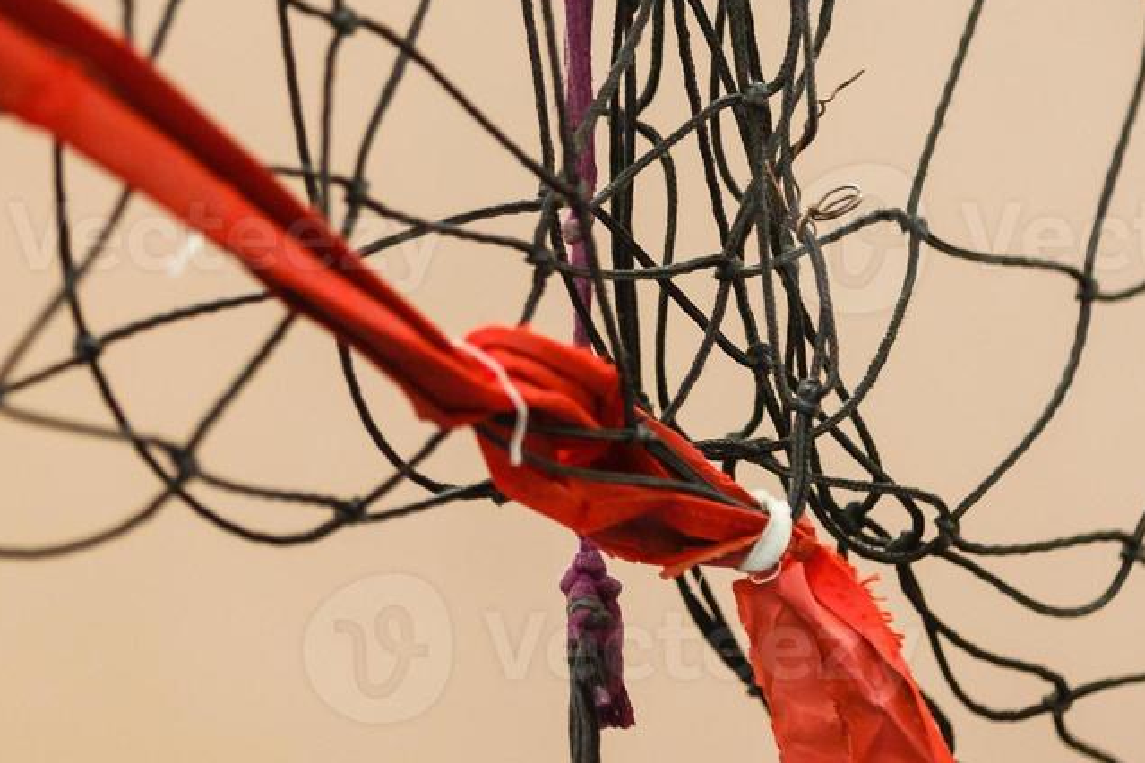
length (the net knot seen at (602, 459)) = 10.4 centimeters
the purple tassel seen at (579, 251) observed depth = 97.2 centimeters
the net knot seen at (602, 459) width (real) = 4.2 centimeters
